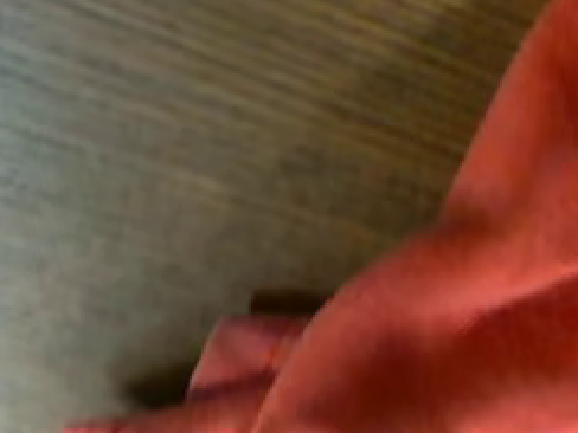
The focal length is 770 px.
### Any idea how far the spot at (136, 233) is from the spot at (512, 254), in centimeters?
5.2 cm

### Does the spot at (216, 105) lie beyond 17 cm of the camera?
No

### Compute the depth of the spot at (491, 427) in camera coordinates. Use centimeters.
10.0 cm

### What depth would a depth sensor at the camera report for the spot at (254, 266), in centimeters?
11.1 cm

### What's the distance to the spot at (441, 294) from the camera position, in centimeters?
9.8 cm

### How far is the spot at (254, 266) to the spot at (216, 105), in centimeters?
2.4 cm

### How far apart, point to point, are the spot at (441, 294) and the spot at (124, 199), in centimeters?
4.6 cm

